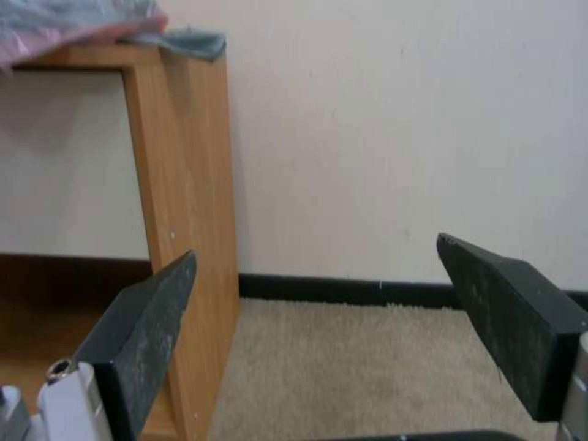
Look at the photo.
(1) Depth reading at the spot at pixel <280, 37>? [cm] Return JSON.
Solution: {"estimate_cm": 56.9}
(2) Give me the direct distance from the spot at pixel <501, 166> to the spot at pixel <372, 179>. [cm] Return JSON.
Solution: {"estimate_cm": 26.8}
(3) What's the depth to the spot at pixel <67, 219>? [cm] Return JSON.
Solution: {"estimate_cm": 31.9}
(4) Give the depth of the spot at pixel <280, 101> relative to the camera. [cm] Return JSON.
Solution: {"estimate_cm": 60.4}
